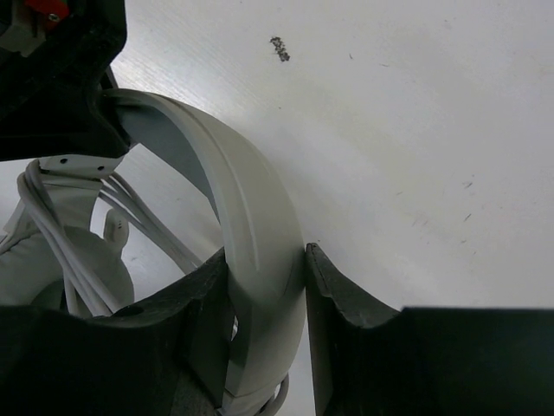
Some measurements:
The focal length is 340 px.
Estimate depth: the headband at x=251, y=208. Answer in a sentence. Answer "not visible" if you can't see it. The headband at x=251, y=208 sits about 121 millimeters away.
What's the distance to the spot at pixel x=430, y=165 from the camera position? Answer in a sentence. Its depth is about 383 millimeters.
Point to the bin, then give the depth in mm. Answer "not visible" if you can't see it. not visible
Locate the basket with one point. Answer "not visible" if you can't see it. not visible
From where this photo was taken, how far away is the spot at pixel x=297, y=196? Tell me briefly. Estimated at 374 millimeters.
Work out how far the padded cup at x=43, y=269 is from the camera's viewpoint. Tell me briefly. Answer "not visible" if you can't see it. Close to 183 millimeters.
